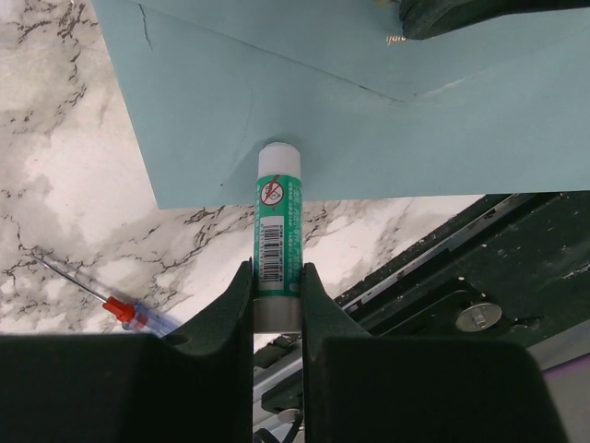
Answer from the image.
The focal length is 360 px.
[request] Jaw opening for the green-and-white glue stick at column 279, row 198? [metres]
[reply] 0.018 m.
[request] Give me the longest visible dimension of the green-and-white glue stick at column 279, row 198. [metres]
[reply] 0.075 m.
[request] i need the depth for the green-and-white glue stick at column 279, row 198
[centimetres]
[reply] 14.1 cm.
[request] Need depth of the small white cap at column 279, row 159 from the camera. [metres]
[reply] 0.148 m.
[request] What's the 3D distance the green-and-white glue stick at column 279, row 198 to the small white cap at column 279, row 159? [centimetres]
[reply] 1.8 cm.
